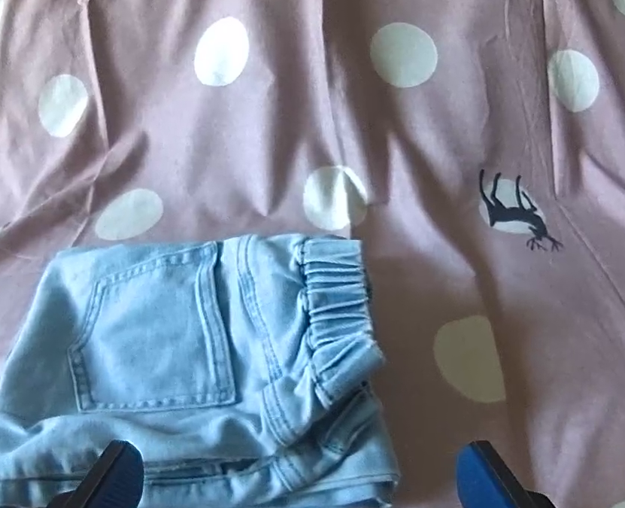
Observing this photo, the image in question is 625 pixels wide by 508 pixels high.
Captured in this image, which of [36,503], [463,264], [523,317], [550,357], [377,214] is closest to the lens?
[36,503]

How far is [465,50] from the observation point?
1.370 feet

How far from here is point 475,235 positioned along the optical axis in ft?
1.293

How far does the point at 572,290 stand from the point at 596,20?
0.333 metres

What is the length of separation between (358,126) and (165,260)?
0.218 m

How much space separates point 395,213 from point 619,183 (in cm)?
26.5

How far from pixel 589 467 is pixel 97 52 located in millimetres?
561

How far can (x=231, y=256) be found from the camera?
26.4 centimetres

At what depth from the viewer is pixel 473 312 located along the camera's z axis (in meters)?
0.323

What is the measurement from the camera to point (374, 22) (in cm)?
42.0

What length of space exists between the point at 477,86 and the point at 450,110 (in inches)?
1.55

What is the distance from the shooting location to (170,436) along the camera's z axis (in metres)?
0.193

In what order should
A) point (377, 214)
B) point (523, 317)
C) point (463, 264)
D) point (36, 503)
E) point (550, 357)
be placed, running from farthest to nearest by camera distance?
1. point (377, 214)
2. point (463, 264)
3. point (523, 317)
4. point (550, 357)
5. point (36, 503)

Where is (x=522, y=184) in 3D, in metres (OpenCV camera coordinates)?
(0.210, -0.076, 0.432)

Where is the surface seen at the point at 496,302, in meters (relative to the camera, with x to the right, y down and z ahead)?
(0.140, 0.034, 0.333)

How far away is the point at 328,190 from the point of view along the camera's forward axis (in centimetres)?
40.7

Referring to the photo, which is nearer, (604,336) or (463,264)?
(604,336)

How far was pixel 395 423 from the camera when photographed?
25.2cm

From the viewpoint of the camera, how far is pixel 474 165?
0.422m

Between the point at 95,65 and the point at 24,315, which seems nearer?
the point at 24,315

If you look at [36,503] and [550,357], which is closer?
[36,503]

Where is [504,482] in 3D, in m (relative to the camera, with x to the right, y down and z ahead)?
(0.043, 0.049, 0.087)

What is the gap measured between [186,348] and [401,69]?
0.334 m
